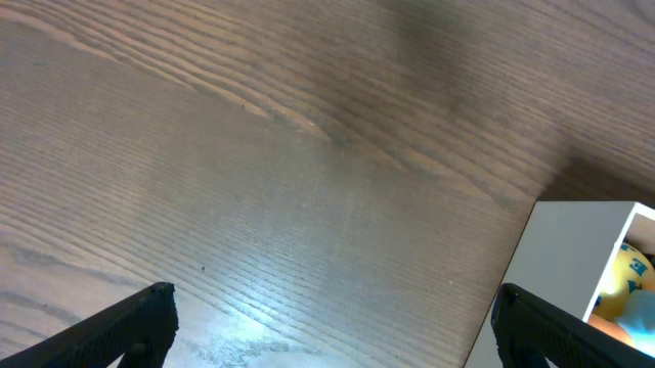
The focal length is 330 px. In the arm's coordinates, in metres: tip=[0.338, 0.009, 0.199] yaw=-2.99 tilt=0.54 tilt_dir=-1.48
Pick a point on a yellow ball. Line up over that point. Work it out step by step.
Yellow ball: pixel (632, 271)
Where the gripper would land: (320, 240)
Offset right in the image ≈ 0.234 m
Offset up in the image ≈ -0.016 m
Image right, in the arm's axes = (cos(yaw), sin(yaw)) = (cos(-2.99), sin(-2.99)) = (-0.989, -0.151)
Image up, in the arm's axes = (-sin(yaw), cos(yaw)) = (0.151, -0.989)
Move = offset right · image right + offset up · image up = 0.234 · (-0.989, -0.151) + (-0.016) · (0.151, -0.989) = (-0.234, -0.020) m
New position = tip + move = (0.338, 0.009) + (-0.234, -0.020) = (0.104, -0.011) m
Distance to move = √((-0.234)² + (-0.020)²) = 0.235 m
Already lined up (within 0.02 m)? 0.235 ≥ 0.02, so no
